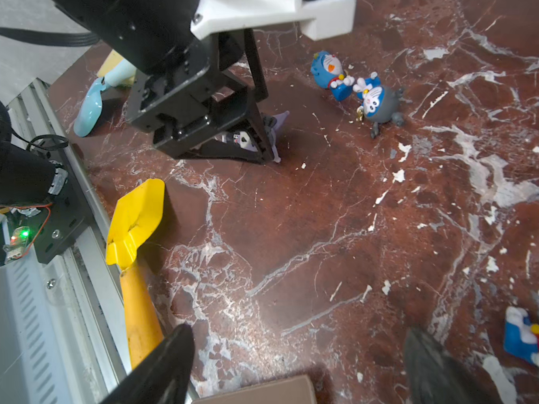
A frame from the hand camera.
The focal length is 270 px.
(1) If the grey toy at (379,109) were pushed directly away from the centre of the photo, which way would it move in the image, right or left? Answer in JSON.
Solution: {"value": "right"}
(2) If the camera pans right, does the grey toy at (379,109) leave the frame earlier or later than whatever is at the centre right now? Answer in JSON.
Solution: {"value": "later"}
